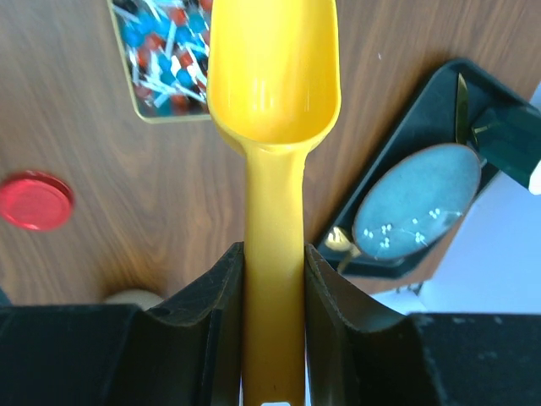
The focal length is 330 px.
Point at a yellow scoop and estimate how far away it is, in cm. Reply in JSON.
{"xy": [273, 92], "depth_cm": 12.7}
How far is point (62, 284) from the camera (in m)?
0.404
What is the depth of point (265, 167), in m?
0.109
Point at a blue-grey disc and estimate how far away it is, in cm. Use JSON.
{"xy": [419, 199], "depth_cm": 51.0}
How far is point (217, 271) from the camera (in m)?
0.106
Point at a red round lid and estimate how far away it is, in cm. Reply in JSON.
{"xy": [36, 200], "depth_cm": 31.7}
